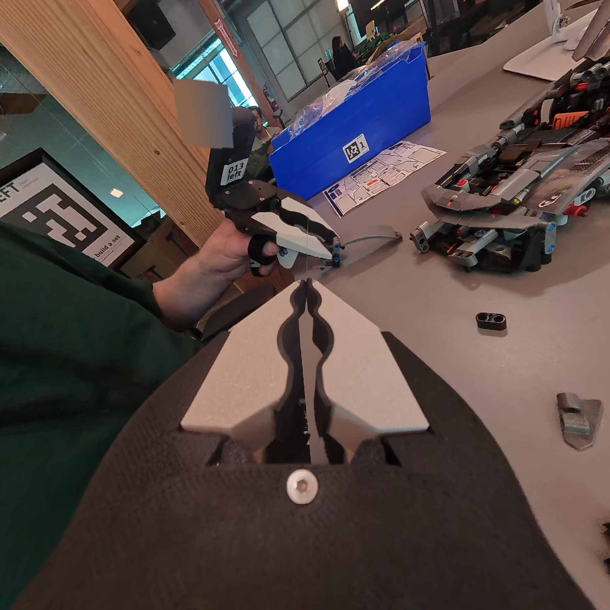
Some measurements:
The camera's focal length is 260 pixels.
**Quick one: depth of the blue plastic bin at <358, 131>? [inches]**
17.6 inches

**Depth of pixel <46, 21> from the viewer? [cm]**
46.7 centimetres

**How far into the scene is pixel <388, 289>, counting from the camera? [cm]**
23.5 centimetres

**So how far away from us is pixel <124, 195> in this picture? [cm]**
307.4 centimetres

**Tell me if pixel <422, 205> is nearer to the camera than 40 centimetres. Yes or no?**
yes

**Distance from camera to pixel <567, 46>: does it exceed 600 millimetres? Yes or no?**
no

